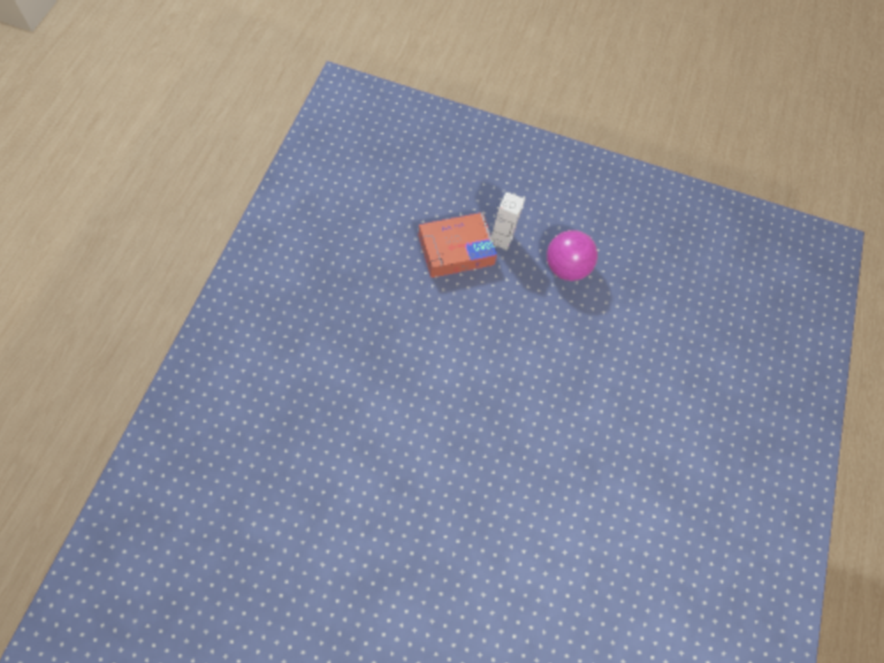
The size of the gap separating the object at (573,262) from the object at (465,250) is 67 millimetres.
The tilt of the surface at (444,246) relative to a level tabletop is 0 degrees.
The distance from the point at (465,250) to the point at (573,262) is 142 millimetres.
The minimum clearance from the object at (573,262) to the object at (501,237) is 51 millimetres.
